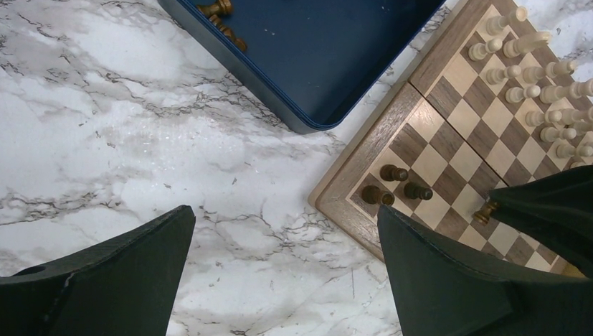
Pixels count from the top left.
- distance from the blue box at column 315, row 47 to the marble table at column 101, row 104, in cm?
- 18.7 cm
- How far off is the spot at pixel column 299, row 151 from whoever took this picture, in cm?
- 28.9 cm
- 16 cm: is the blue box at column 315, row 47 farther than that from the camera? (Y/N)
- Y
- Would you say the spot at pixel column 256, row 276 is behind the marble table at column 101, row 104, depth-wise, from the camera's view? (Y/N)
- Y
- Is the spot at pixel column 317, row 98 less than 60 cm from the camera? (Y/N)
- Y
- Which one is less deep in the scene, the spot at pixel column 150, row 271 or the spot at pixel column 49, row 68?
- the spot at pixel column 150, row 271
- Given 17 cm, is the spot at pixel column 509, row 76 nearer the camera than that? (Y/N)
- N
